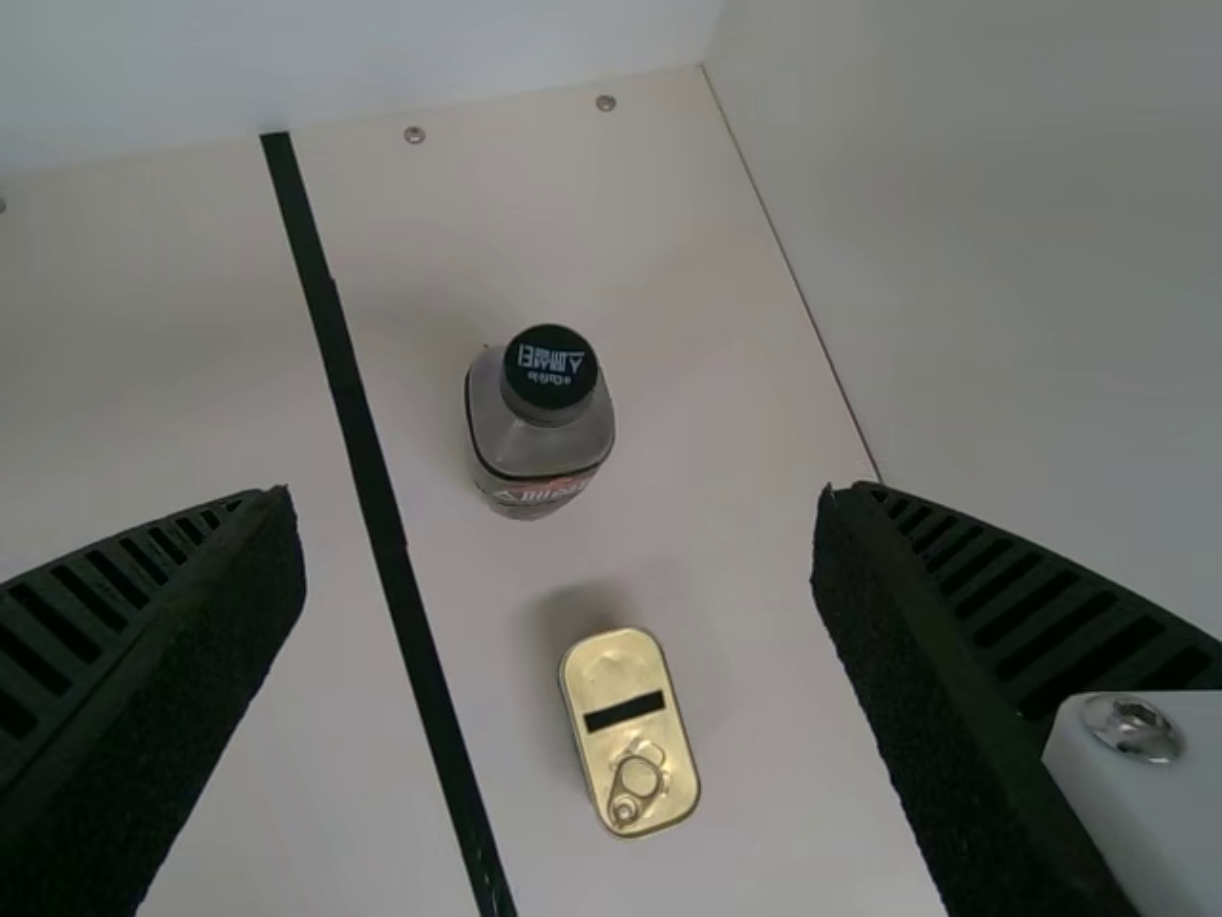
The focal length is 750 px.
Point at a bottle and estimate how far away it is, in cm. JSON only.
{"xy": [541, 415], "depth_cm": 30.6}
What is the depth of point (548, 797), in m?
0.411
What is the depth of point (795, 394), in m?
0.506
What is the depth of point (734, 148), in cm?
55.4
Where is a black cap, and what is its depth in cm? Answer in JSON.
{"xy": [548, 358], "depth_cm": 30.5}
